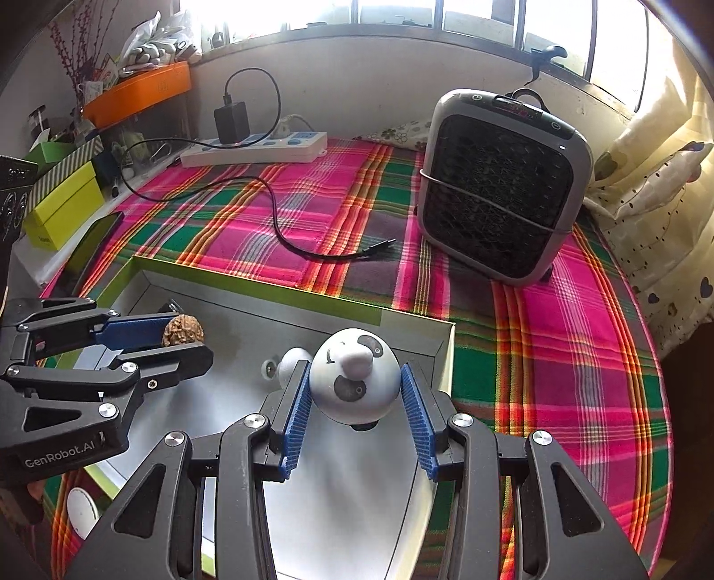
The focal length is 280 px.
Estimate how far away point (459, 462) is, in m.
0.06
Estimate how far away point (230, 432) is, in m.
0.07
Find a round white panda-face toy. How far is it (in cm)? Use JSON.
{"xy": [355, 375], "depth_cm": 10.4}
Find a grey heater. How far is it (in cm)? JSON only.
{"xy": [507, 171], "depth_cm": 13.9}
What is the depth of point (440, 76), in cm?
31.9
